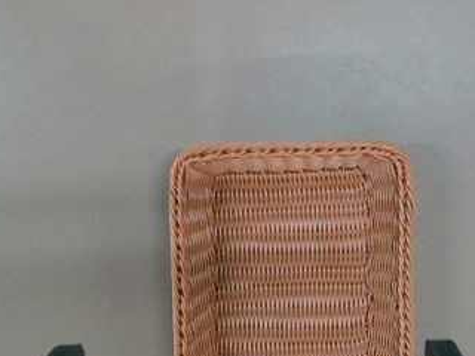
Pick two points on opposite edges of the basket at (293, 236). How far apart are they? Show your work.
True size ≈ 24.2 cm
Opposite edges: (174, 308), (411, 305)
Size in the image = √((411 - 174)² + (308 - 305)²) = 237 px
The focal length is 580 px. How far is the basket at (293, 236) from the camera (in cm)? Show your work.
Distance = focal length · true size / size in the image = 580 · 24.2 / 237 = 59.2 cm
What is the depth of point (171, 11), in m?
0.626
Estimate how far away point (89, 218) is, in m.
0.637
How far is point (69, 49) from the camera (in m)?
0.628
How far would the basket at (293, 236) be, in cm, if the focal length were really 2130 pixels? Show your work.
Distance = focal length · true size / size in the image = 2130 · 24.2 / 237 = 217.5 cm
